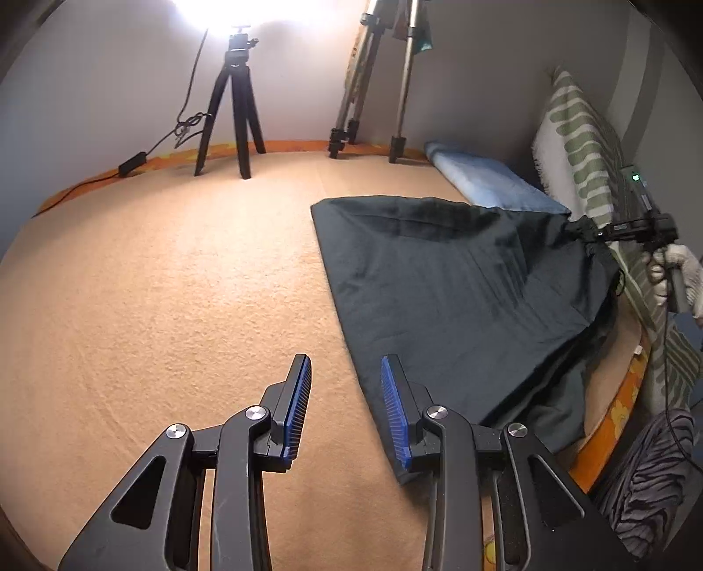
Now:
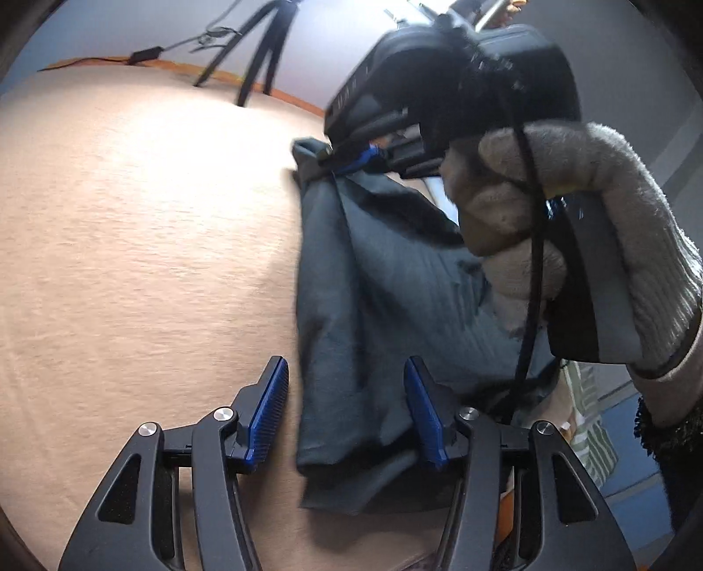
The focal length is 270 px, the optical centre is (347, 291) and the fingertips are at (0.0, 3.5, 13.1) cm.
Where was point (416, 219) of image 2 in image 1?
[443, 221]
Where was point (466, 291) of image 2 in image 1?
[511, 266]
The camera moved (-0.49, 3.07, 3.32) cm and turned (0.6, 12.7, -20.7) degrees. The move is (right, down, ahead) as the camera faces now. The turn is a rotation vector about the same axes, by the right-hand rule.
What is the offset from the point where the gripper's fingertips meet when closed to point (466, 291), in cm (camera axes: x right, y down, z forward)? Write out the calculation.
Match in image 1: (511, 266)
Lens distortion: too large to triangulate
Estimated depth ≈ 25.1 cm
Right of the camera ≈ 12.0 cm
Down from the camera ≈ 0.0 cm
Offset = (right, down, depth) - fingertips = (12.0, 0.0, 25.1) - (0.0, 3.5, 13.1) = (12.0, -3.5, 12.0) cm
Is that point where the fingertips would close? no
